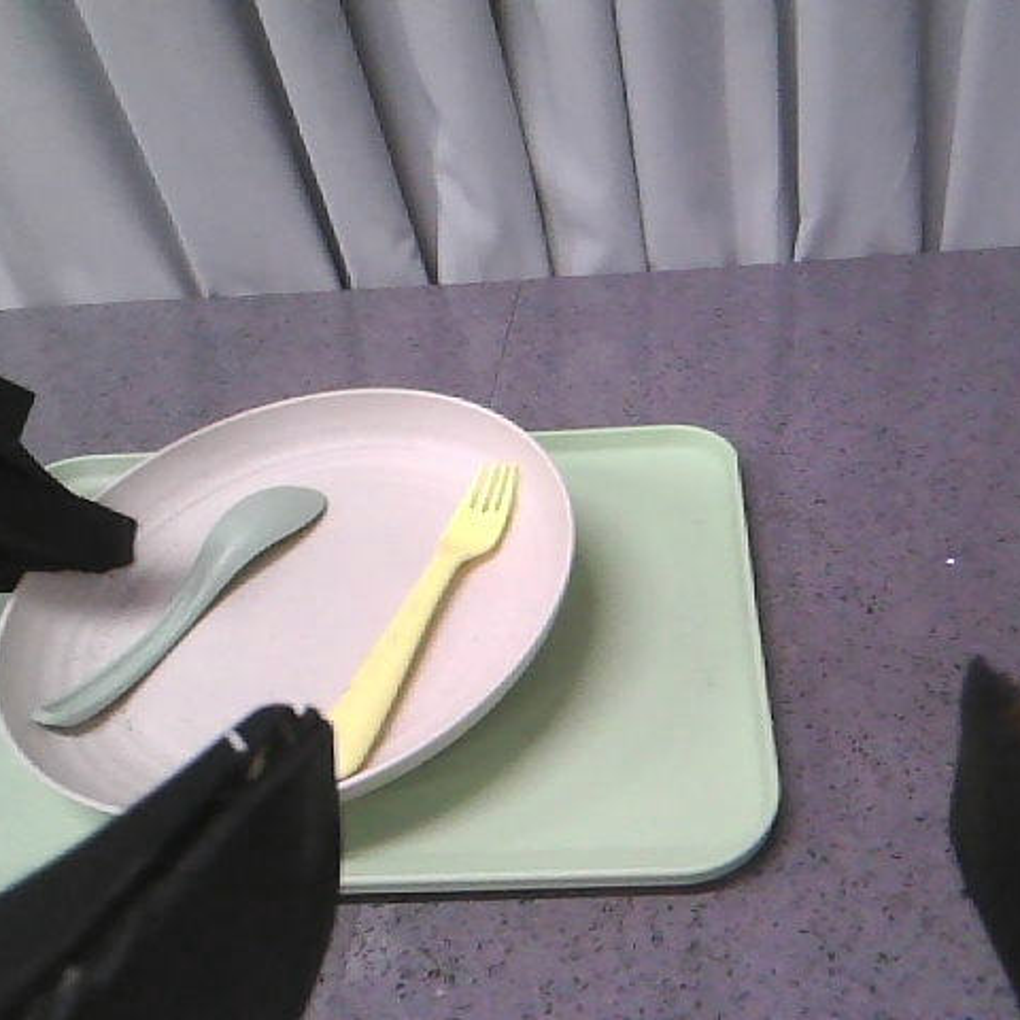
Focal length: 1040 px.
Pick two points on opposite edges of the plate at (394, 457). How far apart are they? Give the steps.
Physical span ≈ 22.4 cm
Edges: (5, 613), (565, 582)
Apparent span = √((565 − 5)² + (613 − 582)²) = 561 px
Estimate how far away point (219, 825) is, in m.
0.09
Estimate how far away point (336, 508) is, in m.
0.51
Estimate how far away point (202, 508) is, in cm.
49.5
